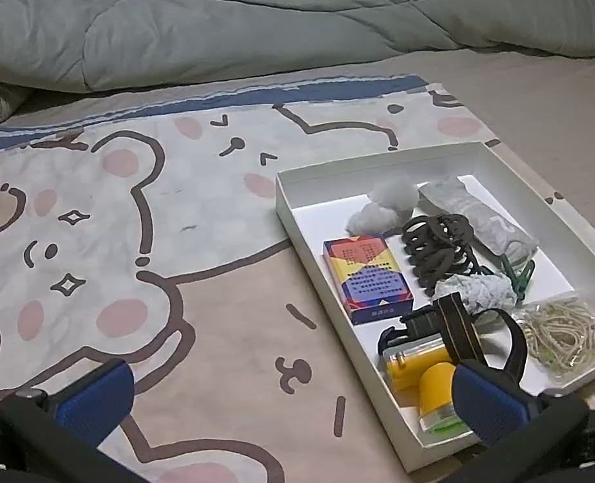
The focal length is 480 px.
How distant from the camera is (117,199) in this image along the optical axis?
521 millimetres

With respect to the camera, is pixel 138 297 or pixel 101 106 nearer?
pixel 138 297

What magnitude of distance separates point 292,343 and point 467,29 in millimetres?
809

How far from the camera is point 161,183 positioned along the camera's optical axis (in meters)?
0.540

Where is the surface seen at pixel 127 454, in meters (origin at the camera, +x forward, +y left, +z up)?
(0.307, 0.122, -0.152)

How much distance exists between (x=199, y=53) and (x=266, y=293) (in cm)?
48.5

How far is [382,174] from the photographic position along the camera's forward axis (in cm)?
54.3

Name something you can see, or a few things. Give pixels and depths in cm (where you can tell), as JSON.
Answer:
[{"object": "grey pouch", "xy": [480, 211], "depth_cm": 49.4}, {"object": "colourful card pack", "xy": [369, 277], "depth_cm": 43.1}, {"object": "yellow headlamp", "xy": [418, 366], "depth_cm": 33.8}, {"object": "bear-print cloth", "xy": [35, 232], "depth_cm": 47.9}, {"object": "shallow white box", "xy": [579, 227]}]

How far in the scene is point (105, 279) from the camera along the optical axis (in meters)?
0.439

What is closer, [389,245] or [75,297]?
[75,297]

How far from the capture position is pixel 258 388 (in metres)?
0.363

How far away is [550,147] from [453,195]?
0.294 m

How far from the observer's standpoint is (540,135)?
2.306ft

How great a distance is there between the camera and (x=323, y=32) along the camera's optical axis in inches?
31.53

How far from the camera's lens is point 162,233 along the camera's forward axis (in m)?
0.488

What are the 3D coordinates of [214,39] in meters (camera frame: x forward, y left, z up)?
(0.743, 0.137, 0.335)

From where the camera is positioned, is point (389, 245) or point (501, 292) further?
point (389, 245)

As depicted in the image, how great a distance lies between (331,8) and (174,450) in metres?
0.769
